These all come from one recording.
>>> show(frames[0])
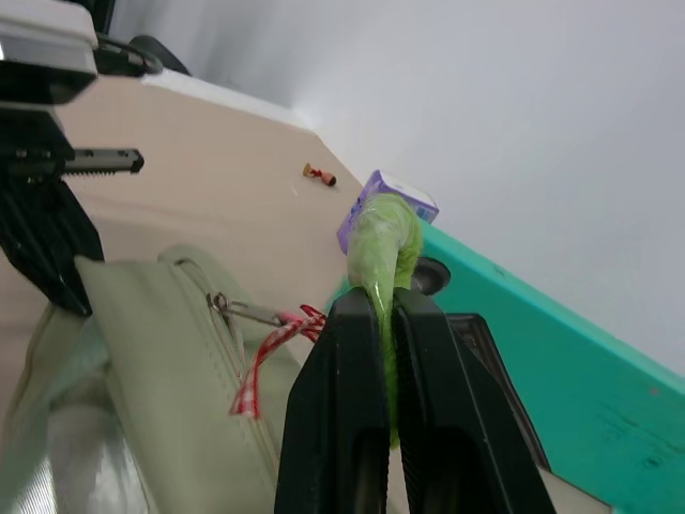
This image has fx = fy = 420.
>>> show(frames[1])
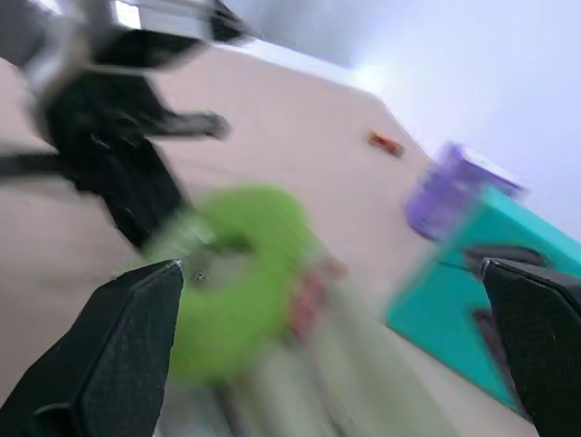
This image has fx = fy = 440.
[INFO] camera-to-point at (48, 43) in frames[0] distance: 6.1 inches
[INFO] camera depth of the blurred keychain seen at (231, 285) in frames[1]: 6.9 inches
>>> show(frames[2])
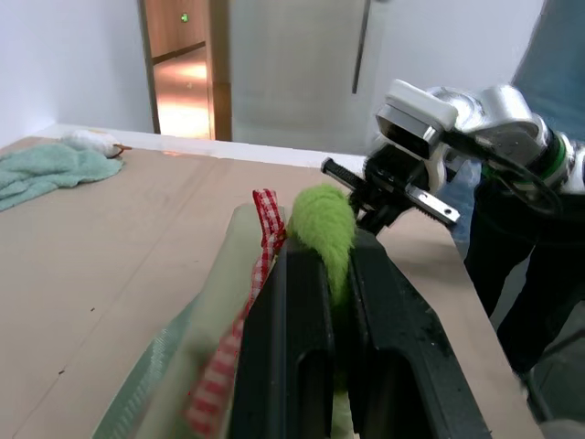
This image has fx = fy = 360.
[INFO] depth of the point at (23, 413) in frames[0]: 7.1 inches
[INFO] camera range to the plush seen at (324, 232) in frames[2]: 3.0 inches
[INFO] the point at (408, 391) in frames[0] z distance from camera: 2.7 inches
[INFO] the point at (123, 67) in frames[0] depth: 7.9 inches
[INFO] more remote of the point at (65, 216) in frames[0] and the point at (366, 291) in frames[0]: the point at (65, 216) in frames[0]
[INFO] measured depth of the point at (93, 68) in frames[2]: 34.3 inches
